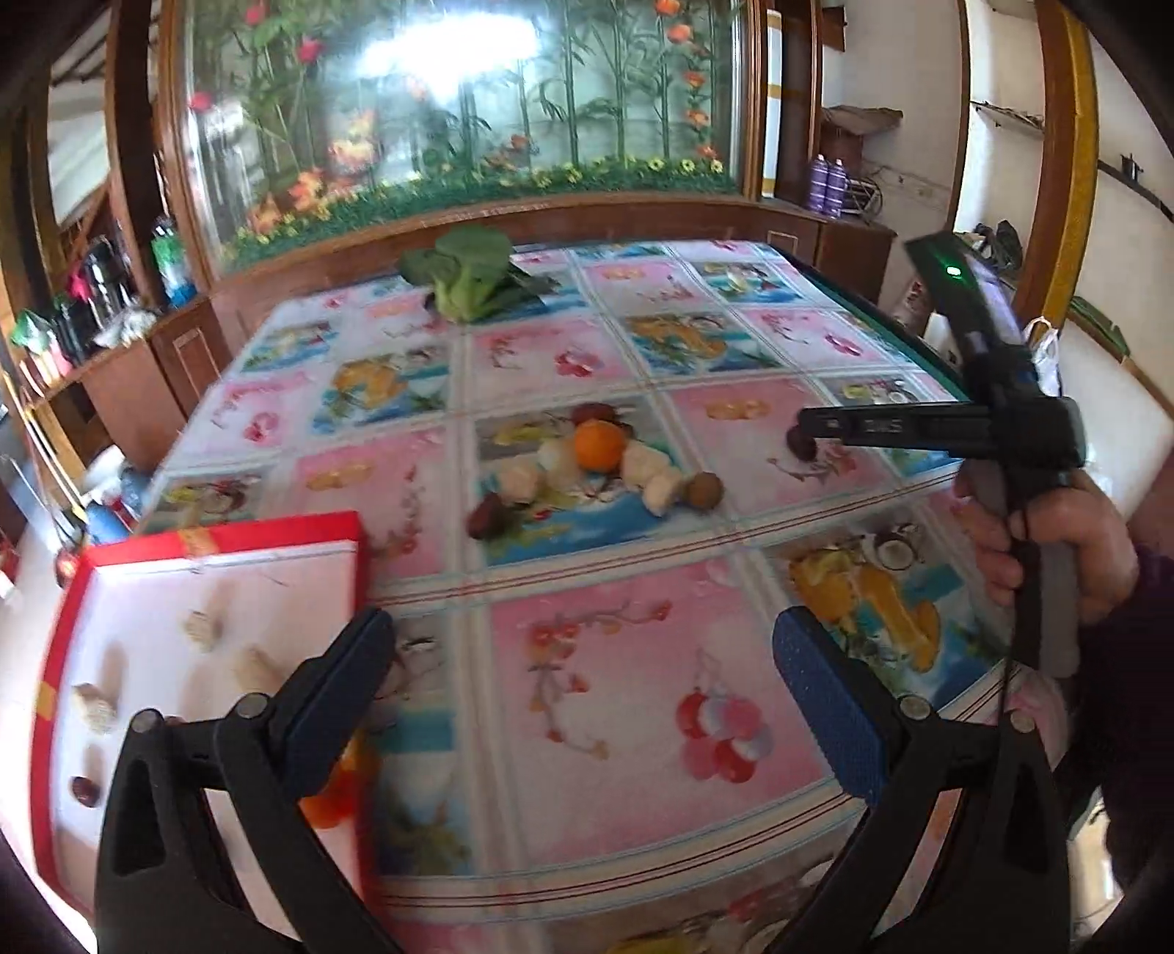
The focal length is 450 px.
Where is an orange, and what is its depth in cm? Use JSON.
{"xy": [601, 442], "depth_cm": 25.9}
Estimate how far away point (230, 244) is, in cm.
91.4
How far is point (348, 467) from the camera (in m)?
0.284
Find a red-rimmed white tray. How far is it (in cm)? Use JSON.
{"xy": [283, 584], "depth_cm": 20.6}
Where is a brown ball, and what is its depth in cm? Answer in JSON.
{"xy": [486, 521], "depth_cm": 23.4}
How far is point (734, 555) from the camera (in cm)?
22.6
